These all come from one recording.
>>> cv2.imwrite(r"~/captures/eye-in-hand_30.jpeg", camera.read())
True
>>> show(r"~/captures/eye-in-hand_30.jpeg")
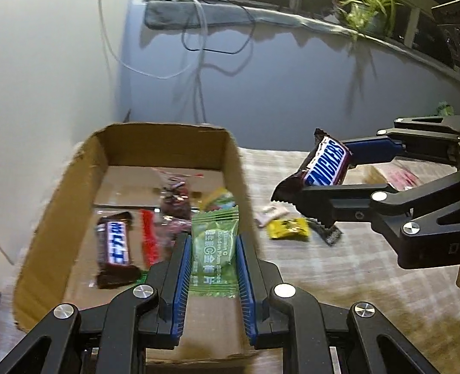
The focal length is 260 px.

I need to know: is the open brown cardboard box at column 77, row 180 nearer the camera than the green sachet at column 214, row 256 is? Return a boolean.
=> False
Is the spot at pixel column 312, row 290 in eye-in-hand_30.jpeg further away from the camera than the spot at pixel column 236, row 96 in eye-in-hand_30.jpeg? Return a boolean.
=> False
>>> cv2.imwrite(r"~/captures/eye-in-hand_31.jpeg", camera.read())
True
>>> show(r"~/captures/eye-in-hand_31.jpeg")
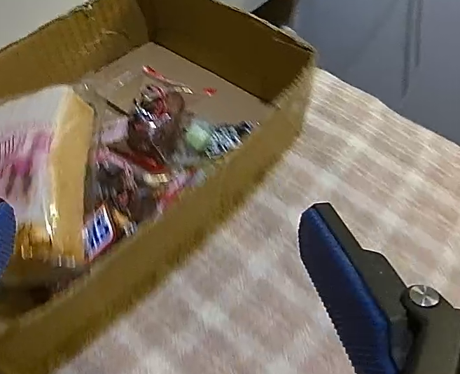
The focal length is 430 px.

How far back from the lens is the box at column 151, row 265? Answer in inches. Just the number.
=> 8.5
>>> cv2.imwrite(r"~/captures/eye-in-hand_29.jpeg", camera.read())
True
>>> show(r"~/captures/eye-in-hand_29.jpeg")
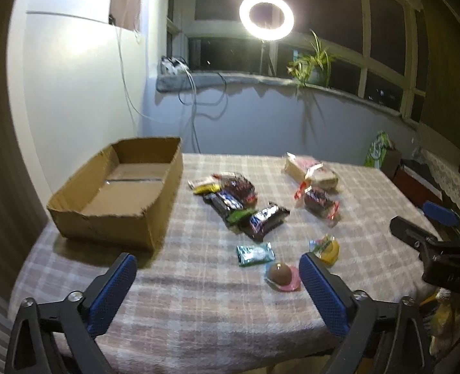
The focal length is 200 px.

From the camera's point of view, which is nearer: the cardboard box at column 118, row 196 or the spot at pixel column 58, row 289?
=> spot at pixel column 58, row 289
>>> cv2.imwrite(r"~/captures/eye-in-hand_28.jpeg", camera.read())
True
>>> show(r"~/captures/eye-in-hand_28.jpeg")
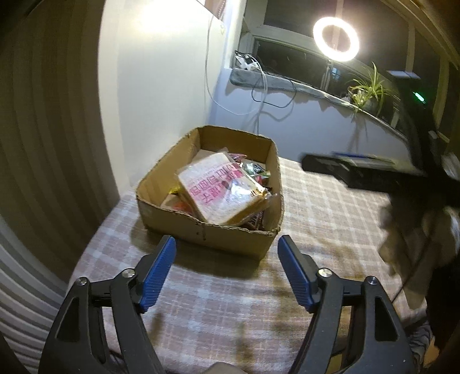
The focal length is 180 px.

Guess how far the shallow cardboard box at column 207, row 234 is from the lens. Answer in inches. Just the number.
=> 7.2
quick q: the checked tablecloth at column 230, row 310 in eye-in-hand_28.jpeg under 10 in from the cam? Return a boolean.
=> True
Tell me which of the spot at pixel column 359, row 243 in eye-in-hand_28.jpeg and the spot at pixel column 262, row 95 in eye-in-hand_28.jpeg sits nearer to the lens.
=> spot at pixel column 359, row 243 in eye-in-hand_28.jpeg
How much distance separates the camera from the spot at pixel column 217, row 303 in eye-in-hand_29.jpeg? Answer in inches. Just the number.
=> 7.0
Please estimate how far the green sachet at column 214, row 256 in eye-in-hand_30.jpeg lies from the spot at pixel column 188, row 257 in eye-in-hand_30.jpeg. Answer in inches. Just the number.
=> 0.6
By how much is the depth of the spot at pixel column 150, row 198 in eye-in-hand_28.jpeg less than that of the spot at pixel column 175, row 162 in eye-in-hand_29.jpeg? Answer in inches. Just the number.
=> 4.0
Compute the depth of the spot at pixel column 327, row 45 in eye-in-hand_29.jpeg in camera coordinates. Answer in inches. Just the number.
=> 47.2
